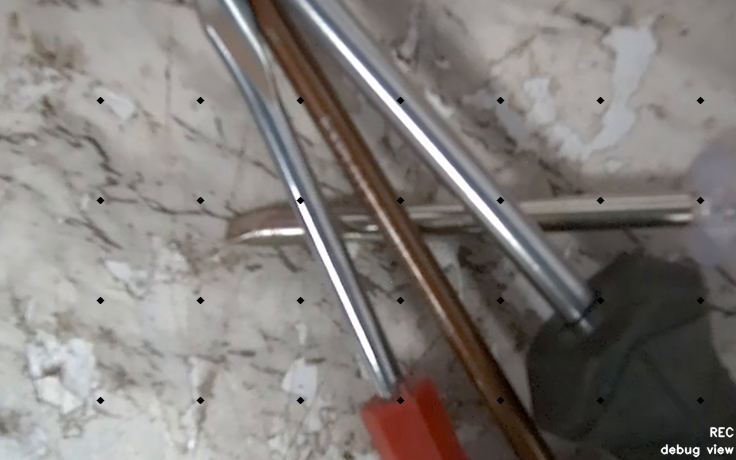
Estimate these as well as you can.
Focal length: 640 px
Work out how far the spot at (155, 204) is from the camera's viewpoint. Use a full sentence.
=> In this image, the depth of the spot at (155, 204) is roughly 104 mm.
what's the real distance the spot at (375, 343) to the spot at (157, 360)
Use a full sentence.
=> The segment joining the spot at (375, 343) and the spot at (157, 360) has a length of 35 mm.
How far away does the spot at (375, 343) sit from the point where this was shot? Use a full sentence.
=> The camera is separated from the spot at (375, 343) by 98 mm.
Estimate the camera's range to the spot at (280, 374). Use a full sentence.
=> Along the camera's viewing axis, the spot at (280, 374) is 104 mm out.
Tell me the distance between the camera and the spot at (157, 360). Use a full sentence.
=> The spot at (157, 360) sits 106 mm from the camera.
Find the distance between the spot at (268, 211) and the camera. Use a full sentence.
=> The depth of the spot at (268, 211) is 101 mm.
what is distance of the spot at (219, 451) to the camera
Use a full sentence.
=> In this image, the depth of the spot at (219, 451) is roughly 106 mm.
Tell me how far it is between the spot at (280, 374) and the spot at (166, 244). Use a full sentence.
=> Taking depth into account, the spot at (280, 374) and the spot at (166, 244) are 26 mm apart.
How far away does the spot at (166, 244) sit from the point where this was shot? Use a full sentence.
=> The spot at (166, 244) lies at roughly 104 mm from the camera.
